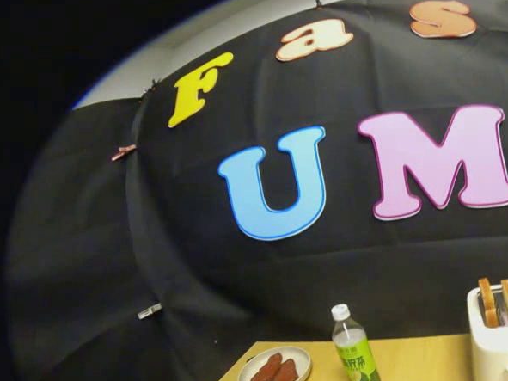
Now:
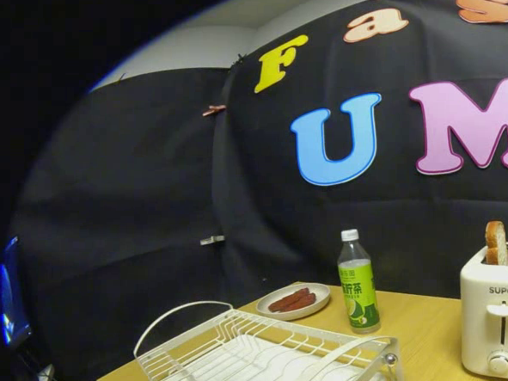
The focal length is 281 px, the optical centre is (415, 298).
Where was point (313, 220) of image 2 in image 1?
[262, 277]
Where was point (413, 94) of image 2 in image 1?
[362, 127]
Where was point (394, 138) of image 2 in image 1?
[344, 179]
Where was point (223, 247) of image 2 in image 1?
[162, 316]
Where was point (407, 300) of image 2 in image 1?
[389, 348]
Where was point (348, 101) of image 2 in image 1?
[286, 136]
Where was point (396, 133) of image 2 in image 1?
[345, 174]
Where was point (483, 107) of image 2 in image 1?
[439, 142]
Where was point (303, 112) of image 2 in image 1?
[232, 151]
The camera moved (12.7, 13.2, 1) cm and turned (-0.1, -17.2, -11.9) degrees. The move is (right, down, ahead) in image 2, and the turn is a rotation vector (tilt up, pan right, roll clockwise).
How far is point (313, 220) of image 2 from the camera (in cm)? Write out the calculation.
Match in image 1: (262, 277)
Lens distortion: too large to triangulate
Estimated depth ~ 77.8 cm
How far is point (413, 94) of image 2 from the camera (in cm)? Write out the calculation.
Match in image 1: (362, 127)
Lens distortion: too large to triangulate
Estimated depth ~ 51.5 cm
